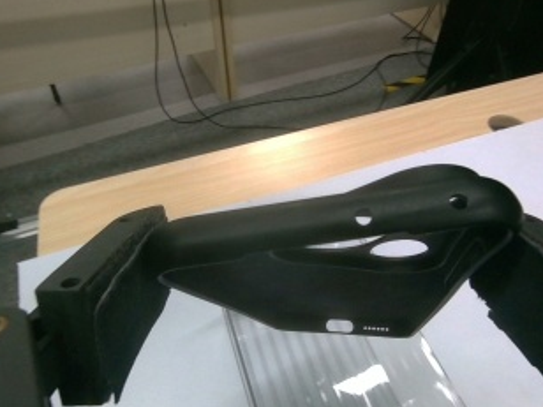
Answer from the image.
**Question:** How far off is the spot at pixel 27,325 from whoever took this picture? Give it in mm.
**Answer:** I'd say 62mm.

**Question:** How far off is the spot at pixel 510,326 from whoever took this picture? Give it in mm.
**Answer:** I'd say 84mm.

**Question:** How far off is the spot at pixel 439,288 from whoever took this picture? Give it in mm.
**Answer:** I'd say 95mm.

**Question:** How far off is the spot at pixel 90,162 from whoever took this picture? Give it in mm.
**Answer:** I'd say 1463mm.

